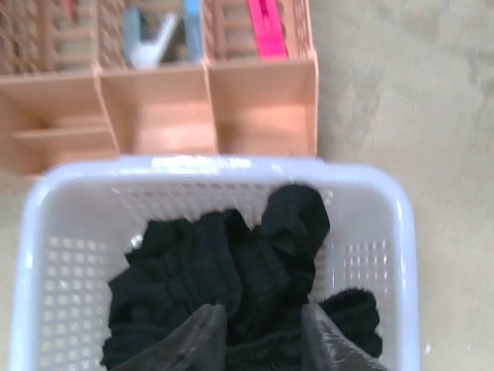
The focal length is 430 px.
**The cloth located at (204, 261) vs the white basket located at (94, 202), closer to tool tip?**
Measured against the cloth located at (204, 261) and the white basket, the gripper tips sit closer to the cloth.

